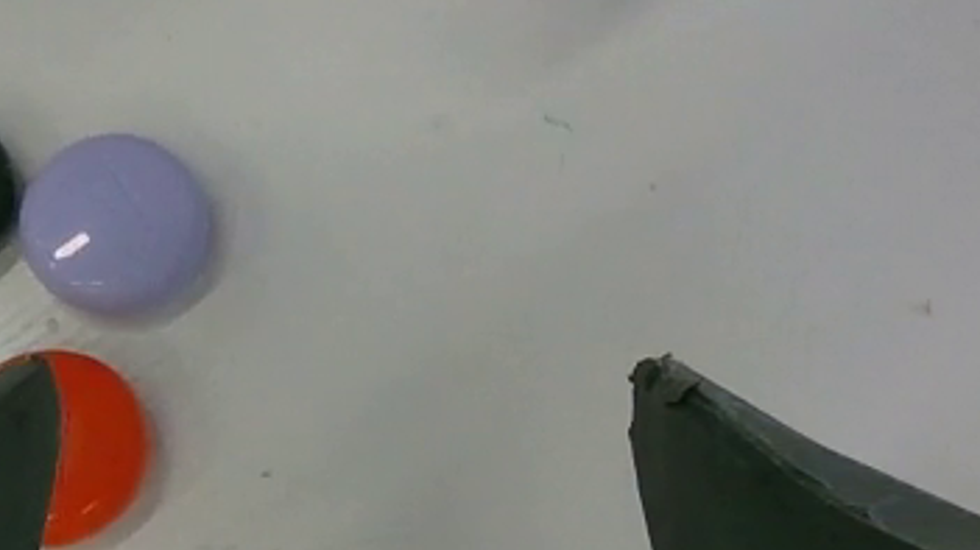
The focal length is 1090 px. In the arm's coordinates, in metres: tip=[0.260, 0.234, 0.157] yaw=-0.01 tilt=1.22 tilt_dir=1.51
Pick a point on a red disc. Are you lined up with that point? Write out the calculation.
Red disc: at (93, 448)
Going straight down, the gripper lands at: (262, 500)
Gap right in the picture ~ -0.043 m
Gap up in the picture ~ 0.010 m
Picture right, in the arm's axes = (cos(yaw), sin(yaw)) = (cos(-0.01), sin(-0.01)) = (1.000, -0.010)
Picture up, in the arm's axes = (-sin(yaw), cos(yaw)) = (0.010, 1.000)
Move = gap right * picture right + gap up * picture up = -0.043 * (1.000, -0.010) + 0.010 * (0.010, 1.000) = (-0.043, 0.010) m
New position = tip + move = (0.260, 0.234) + (-0.043, 0.010) = (0.217, 0.244) m
Length of the move = sqrt((-0.043)**2 + 0.010**2) = 0.044 m
Lined up (within 0.02 m)? 0.044 >= 0.02, so no
